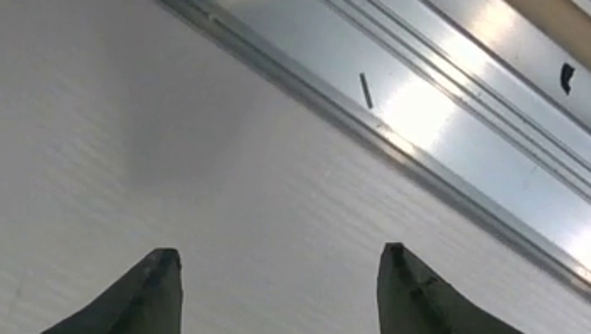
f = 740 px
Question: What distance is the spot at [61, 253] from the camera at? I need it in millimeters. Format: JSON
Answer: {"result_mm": 216}

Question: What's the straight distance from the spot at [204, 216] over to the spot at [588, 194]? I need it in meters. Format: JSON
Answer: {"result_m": 0.139}

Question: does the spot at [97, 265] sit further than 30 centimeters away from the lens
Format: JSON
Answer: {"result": false}

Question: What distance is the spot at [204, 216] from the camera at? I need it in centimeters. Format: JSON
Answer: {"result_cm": 21.9}

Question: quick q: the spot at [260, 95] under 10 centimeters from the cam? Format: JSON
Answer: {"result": false}

